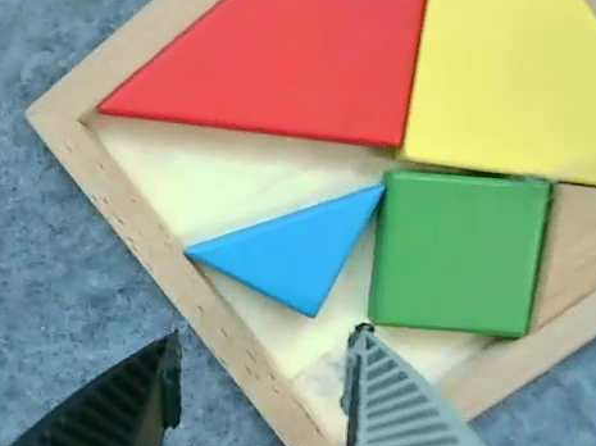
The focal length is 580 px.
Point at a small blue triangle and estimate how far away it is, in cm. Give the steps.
Pixel: (299, 254)
Endpoints: (283, 215), (315, 314)
Apparent size = sqrt((315 - 283)^2 + (314 - 215)^2) = 104 px
Real size: about 2.4 cm
Distance = focal length * real size / apparent size = 580 * 2.4 / 104 = 13.4 cm
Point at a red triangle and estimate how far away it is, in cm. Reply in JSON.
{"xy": [299, 44], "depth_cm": 12.4}
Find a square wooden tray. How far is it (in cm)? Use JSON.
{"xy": [141, 254], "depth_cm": 14.0}
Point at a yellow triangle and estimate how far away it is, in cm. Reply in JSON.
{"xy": [517, 63], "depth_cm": 12.1}
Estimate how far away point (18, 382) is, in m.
0.151
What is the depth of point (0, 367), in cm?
15.1
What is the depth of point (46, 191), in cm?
14.2
